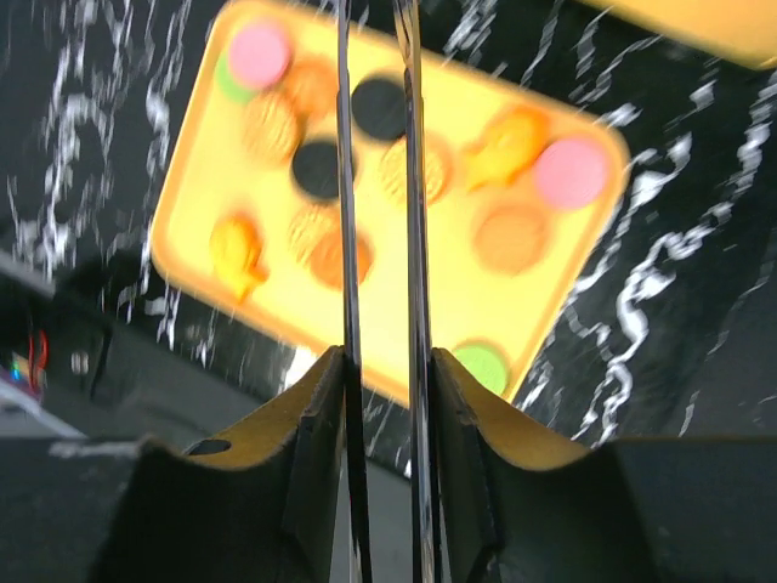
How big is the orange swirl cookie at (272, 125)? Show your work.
Real size ≈ 4.9 cm
Endpoints: (272, 91), (272, 163)
Size in the image = 163 - 91 = 72 px
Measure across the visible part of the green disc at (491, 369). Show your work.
Real size ≈ 3.8 cm
Endpoints: (466, 345), (506, 384)
Size in the image = √((506 - 466)² + (384 - 345)²) = 56 px
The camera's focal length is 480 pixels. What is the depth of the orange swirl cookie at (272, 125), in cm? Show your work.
Depth = focal length × real size / size in the image = 480 × 4.9 / 72 = 32.7 cm
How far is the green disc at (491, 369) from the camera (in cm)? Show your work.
Depth = focal length × real size / size in the image = 480 × 3.8 / 56 = 32.6 cm
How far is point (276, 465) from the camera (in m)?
0.061
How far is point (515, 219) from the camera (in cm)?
30.5
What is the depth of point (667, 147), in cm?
29.3
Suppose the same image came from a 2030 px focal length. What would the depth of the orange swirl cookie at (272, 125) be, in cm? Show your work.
Depth = focal length × real size / size in the image = 2030 × 4.9 / 72 = 138.2 cm
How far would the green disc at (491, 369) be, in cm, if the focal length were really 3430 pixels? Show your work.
Depth = focal length × real size / size in the image = 3430 × 3.8 / 56 = 232.8 cm
